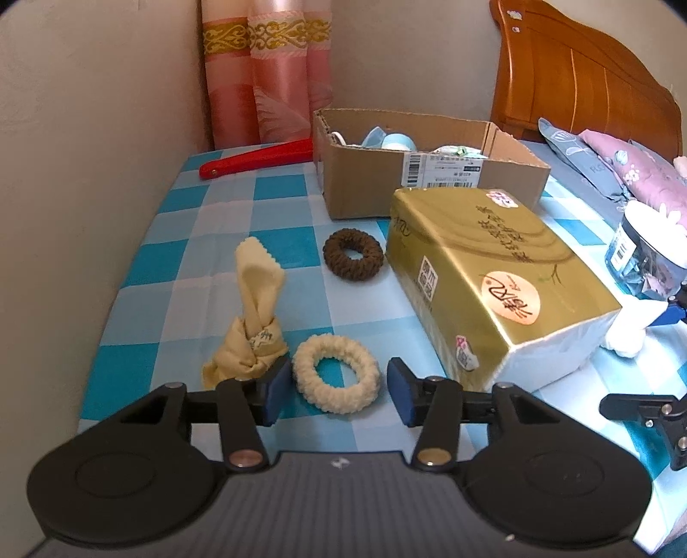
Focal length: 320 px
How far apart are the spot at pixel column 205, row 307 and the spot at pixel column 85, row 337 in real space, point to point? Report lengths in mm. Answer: 90 millimeters
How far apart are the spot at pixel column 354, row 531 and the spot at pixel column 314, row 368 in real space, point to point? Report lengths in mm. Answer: 115 millimeters
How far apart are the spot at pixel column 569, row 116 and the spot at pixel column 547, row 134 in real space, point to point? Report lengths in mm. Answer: 210 millimeters
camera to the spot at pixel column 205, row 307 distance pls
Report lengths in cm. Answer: 20.0 centimeters
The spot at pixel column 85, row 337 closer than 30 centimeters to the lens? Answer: yes
